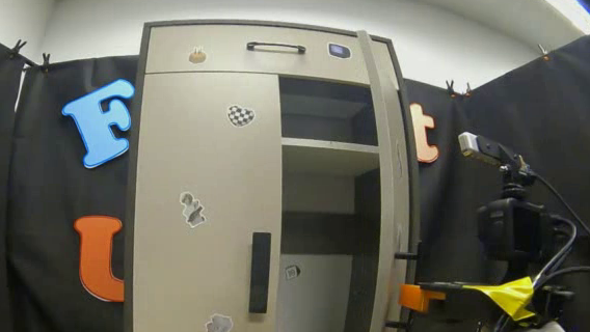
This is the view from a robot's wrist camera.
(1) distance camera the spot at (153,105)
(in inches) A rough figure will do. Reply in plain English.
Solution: The spot at (153,105) lies at roughly 22 in from the camera.
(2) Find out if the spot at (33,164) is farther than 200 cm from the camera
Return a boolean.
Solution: false
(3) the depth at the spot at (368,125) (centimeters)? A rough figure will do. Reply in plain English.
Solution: The spot at (368,125) is at a depth of 80 cm.
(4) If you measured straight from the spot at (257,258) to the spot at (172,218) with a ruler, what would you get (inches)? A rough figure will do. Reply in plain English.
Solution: The straight-line distance between the spot at (257,258) and the spot at (172,218) is 6 in.
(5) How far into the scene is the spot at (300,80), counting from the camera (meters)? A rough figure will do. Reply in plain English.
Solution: The z-distance from the camera to the spot at (300,80) is 0.67 m.
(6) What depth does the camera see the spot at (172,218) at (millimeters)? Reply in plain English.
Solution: The spot at (172,218) has a depth from the camera of 521 mm.
